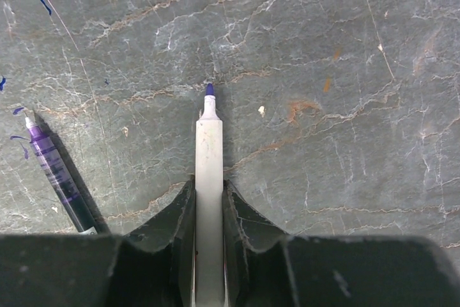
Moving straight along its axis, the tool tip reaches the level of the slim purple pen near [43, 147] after 0.5 cm.
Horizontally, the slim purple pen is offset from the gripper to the left.
